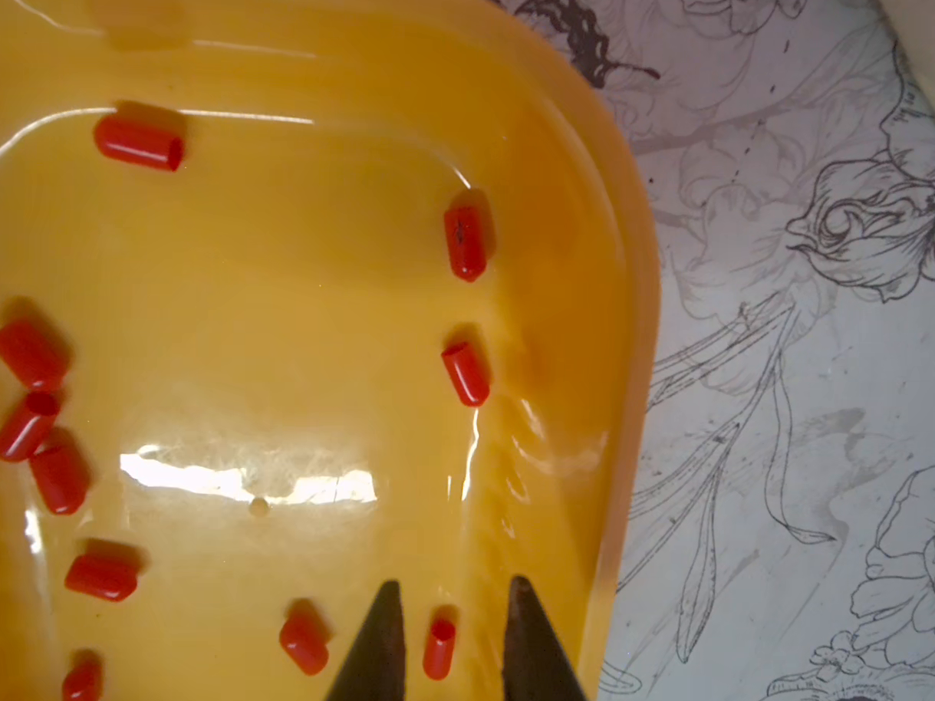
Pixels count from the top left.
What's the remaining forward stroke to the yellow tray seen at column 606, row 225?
2.0 centimeters.
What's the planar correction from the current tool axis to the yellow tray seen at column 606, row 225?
Right by 2.4 centimeters, up by 6.3 centimeters.
